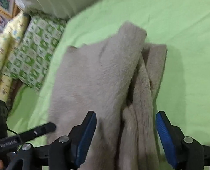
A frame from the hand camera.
Query: Which sits closer to the camera, the green-and-white patterned cloth near x=38, y=53 or the spot at pixel x=130, y=37, in this frame?
A: the green-and-white patterned cloth near x=38, y=53 B: the spot at pixel x=130, y=37
Result: B
Query: So which is further, the spot at pixel x=181, y=101 or the spot at pixel x=65, y=145?
A: the spot at pixel x=181, y=101 B: the spot at pixel x=65, y=145
Result: A
Query: Range to the spot at pixel x=148, y=116?
A: 143 mm B: 249 mm
Result: A
